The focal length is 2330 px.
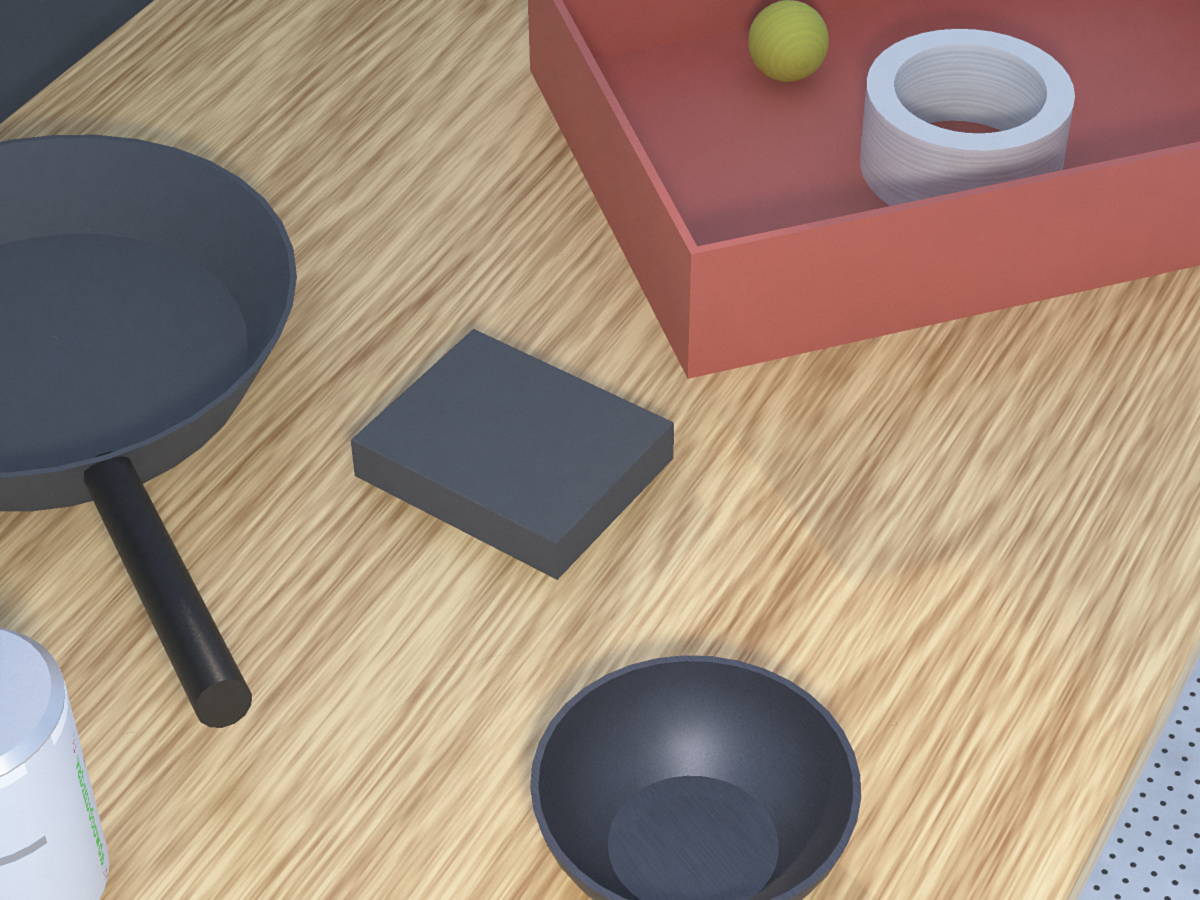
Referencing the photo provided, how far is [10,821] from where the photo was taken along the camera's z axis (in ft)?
2.641

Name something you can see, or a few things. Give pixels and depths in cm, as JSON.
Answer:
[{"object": "box", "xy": [514, 452], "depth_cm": 101.6}, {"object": "bowl", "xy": [695, 784], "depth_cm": 91.0}]

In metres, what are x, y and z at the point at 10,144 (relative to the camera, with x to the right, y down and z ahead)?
(-0.290, -0.150, 1.143)

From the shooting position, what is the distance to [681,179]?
1187 millimetres

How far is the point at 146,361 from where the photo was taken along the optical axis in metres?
1.089

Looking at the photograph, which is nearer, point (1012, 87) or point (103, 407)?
point (103, 407)

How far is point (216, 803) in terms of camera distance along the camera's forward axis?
91.1cm

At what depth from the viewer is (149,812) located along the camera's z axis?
908 mm

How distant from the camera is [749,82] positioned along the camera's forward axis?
49.11 inches

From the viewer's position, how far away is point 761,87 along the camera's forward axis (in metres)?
1.244

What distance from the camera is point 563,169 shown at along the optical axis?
3.933ft

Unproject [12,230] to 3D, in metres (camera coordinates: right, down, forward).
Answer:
(-0.291, -0.109, 1.152)

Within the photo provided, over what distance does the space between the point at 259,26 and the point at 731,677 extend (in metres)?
0.560

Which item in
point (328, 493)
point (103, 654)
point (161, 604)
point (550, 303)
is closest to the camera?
point (161, 604)

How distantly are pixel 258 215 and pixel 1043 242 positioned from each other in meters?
0.372

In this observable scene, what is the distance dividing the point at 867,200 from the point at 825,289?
0.118 meters

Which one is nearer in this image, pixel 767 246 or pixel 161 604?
pixel 161 604

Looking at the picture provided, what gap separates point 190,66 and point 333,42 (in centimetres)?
7.9
